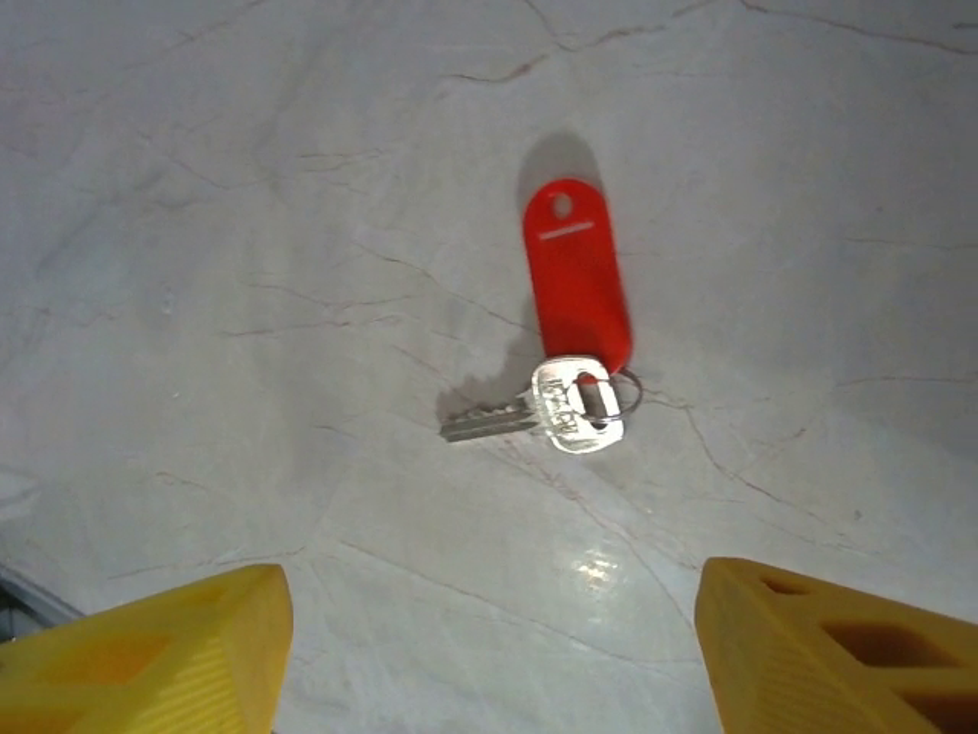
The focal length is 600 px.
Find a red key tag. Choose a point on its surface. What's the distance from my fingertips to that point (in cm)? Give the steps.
Where the fingertips would meet: pixel (491, 595), depth: about 9.3 cm
Red key tag: pixel (569, 237), depth: about 14.3 cm
Ahead = object depth - fingertip depth = 14.3 - 9.3 = 5.0 cm
Right of the fingertips: about 1.9 cm
Down from the fingertips: about -6.6 cm
Distance = sqrt(ahead^2 + right^2 + down^2) = sqrt(5.0^2 + 1.9^2 + (-6.6)^2) = 8.5 cm
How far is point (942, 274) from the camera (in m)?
0.111
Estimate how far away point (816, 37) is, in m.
0.115
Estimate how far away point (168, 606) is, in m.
0.077
